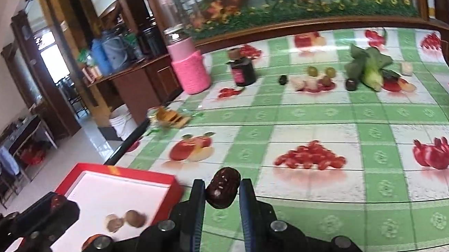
<question>From the camera's point of view, which is nearer: the tray or the dark red date? Return JSON.</question>
<answer>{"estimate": "dark red date"}</answer>
<question>Need to know the nearer one: the pink-sleeved jar at x=188, y=68 or the snack packet. Return JSON.</question>
<answer>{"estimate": "snack packet"}</answer>
<question>Estimate depth: the bok choy. Answer in centimetres. Return JSON.</question>
<answer>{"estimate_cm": 32.1}</answer>
<question>Not the length, the width: how wide is the dark jar at x=243, y=72, in centimetres? Return JSON.</question>
<answer>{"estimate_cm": 5.4}</answer>
<question>depth from camera for the dark jar at x=243, y=72
Answer in centimetres. Return JSON.</question>
<answer>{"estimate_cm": 47.7}</answer>
